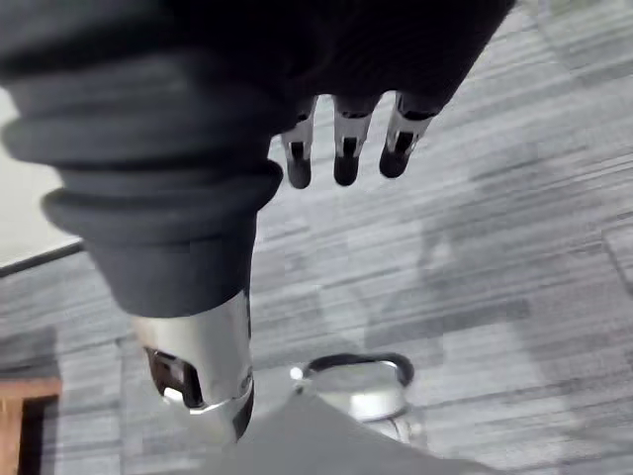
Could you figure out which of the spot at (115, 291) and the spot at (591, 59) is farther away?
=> spot at (591, 59)
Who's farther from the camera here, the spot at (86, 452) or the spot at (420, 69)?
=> spot at (86, 452)
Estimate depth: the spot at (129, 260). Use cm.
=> 6.0
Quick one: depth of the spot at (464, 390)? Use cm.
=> 50.9
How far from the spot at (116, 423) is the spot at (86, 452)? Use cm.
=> 9.9
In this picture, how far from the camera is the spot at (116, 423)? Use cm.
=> 66.0
